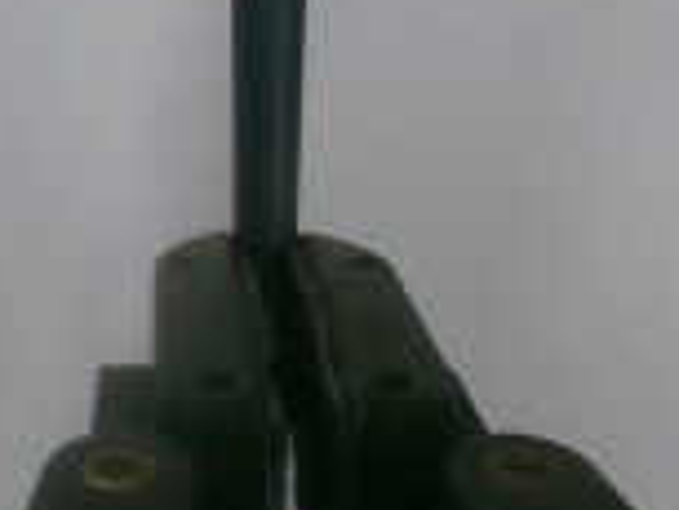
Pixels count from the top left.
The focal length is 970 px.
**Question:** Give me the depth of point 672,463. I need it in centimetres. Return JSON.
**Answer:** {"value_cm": 16.4}

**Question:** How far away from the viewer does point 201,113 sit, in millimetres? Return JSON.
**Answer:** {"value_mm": 155}

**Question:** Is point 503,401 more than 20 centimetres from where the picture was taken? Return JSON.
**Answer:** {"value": false}

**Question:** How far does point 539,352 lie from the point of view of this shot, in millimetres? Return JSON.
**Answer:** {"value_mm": 162}

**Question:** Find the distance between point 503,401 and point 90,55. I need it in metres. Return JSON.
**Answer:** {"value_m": 0.086}

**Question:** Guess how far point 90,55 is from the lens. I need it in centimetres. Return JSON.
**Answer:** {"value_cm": 15.2}

